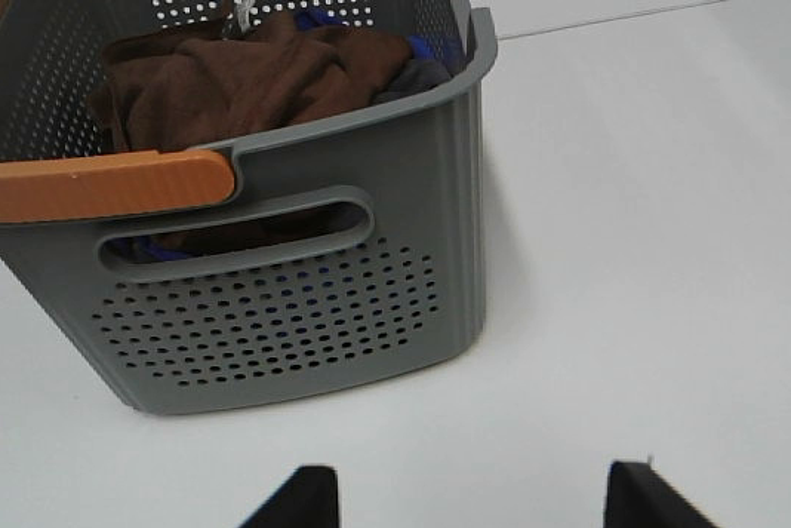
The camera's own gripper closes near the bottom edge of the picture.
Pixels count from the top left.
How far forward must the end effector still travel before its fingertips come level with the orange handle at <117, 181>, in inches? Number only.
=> 7.5
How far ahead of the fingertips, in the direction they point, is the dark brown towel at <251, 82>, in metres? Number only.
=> 0.338
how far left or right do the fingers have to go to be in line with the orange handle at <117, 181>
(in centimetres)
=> left: 13.5
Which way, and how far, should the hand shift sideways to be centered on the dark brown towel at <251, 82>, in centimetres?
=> left: 11.8
